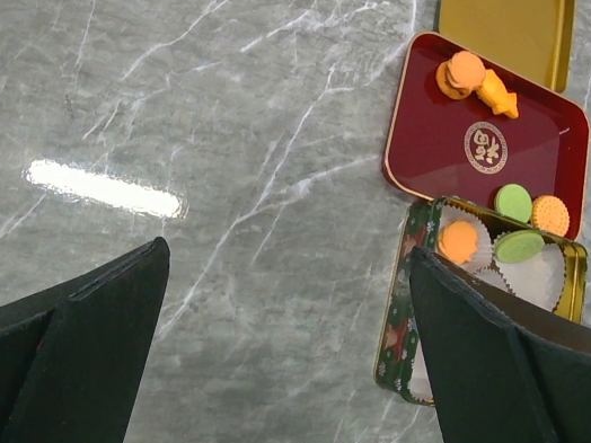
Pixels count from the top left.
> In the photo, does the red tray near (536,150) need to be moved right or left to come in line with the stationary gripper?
left
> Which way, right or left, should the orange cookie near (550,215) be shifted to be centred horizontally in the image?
left
